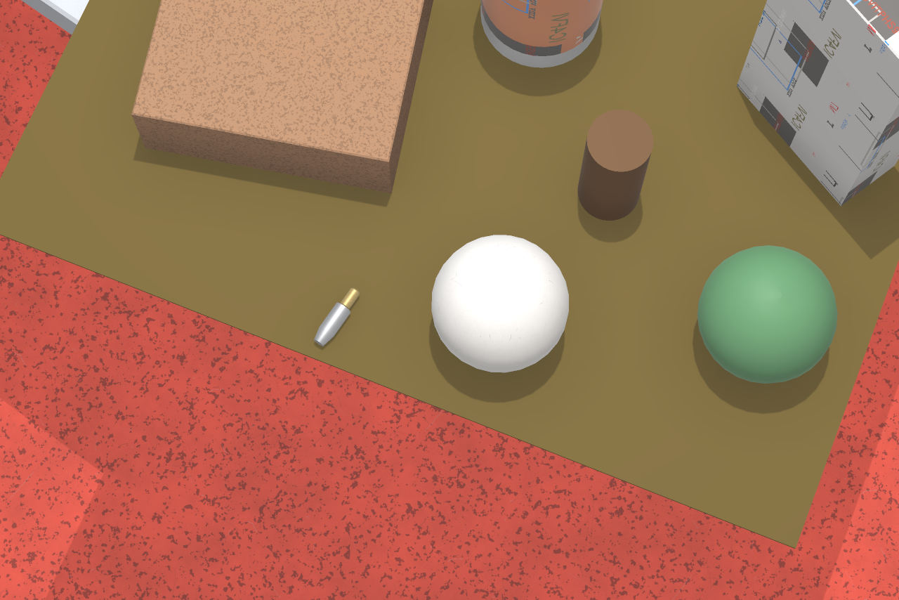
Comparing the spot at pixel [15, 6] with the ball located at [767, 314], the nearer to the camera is the ball located at [767, 314].
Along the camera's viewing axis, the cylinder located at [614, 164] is 947 mm out.
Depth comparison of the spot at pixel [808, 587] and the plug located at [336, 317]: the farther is the spot at pixel [808, 587].
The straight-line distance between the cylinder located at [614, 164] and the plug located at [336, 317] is 159 mm.
